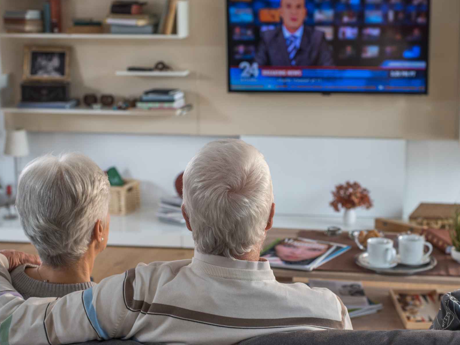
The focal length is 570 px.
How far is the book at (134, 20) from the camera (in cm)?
390.2
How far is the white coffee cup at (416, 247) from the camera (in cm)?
217.2
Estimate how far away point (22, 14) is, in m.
4.004
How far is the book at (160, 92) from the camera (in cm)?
400.8
